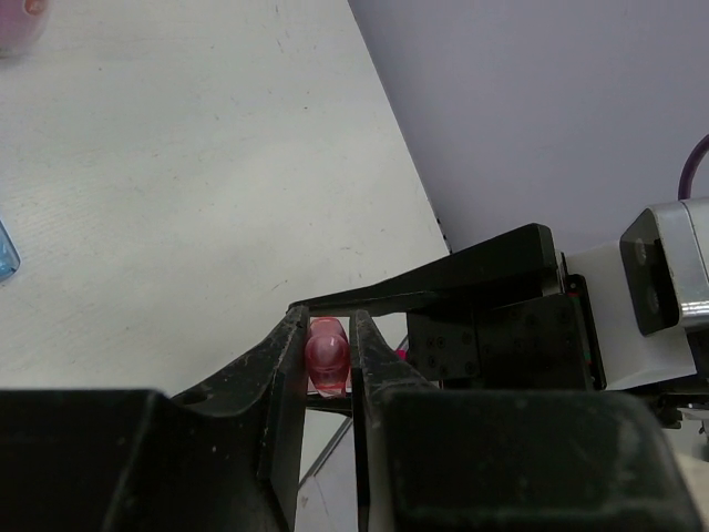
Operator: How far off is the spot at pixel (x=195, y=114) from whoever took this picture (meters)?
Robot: 0.367 meters.
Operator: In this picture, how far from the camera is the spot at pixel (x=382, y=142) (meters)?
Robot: 0.597 meters.
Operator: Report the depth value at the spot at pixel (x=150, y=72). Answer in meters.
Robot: 0.340 meters.
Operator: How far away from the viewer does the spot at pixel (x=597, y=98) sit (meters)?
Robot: 0.548 meters.
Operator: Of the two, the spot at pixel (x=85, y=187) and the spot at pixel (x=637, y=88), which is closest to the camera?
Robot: The spot at pixel (x=85, y=187).
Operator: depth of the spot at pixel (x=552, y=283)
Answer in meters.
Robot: 0.185 meters.
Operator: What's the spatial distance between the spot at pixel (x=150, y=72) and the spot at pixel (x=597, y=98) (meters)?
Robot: 0.523 meters.
